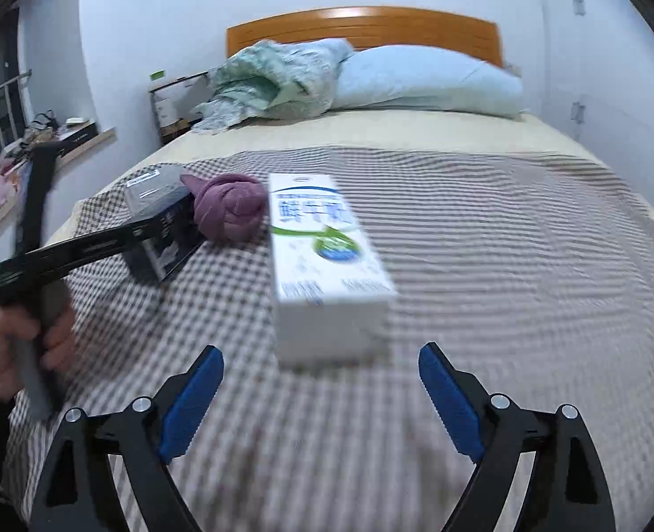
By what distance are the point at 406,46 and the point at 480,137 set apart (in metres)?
0.69

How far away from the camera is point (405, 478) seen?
0.12 meters

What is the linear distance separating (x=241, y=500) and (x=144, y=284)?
0.762 feet

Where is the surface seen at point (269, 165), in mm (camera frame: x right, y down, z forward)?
(-109, -192, 491)

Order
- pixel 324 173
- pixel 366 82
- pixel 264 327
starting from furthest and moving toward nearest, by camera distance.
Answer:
pixel 366 82
pixel 324 173
pixel 264 327

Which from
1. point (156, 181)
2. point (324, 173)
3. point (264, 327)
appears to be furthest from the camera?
point (324, 173)

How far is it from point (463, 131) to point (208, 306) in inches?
30.67

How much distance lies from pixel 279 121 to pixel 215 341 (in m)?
0.88

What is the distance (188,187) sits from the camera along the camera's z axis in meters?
0.26

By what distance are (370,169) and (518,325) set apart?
34.2cm

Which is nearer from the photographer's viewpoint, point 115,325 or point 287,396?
point 287,396

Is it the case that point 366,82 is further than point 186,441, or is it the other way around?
point 366,82

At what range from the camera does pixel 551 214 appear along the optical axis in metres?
0.31

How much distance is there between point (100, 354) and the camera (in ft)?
0.59

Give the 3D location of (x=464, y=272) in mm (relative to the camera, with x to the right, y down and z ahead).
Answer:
(134, 5, 243)

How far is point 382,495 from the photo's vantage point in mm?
109

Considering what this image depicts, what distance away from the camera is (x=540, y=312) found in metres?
0.19

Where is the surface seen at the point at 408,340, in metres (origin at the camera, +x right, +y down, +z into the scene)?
(0.061, 0.055, 0.191)

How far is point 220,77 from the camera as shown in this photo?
2.546ft

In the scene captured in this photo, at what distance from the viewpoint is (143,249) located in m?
0.21

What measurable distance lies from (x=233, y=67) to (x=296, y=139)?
0.44m

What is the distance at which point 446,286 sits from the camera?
0.23m
